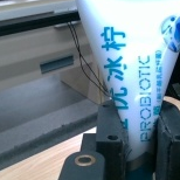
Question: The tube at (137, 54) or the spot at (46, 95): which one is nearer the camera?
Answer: The tube at (137, 54)

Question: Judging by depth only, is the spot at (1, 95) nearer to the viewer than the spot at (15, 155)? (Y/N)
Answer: N

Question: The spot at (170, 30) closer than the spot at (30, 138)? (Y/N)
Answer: Y

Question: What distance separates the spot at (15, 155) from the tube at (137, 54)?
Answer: 140.5 centimeters

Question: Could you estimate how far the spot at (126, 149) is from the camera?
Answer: 9.0 centimeters

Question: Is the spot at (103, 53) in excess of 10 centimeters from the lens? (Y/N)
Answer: N

